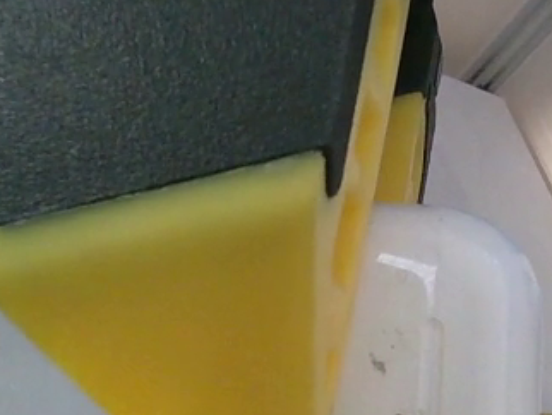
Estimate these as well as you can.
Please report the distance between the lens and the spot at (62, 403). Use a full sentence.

Seen from the camera, the spot at (62, 403) lies at a depth of 34.2 centimeters.

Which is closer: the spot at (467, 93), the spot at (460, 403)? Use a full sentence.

Between the spot at (467, 93) and the spot at (460, 403), the one that comes first in depth is the spot at (460, 403).

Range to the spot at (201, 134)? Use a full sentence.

Along the camera's viewing axis, the spot at (201, 134) is 5.0 centimeters out.

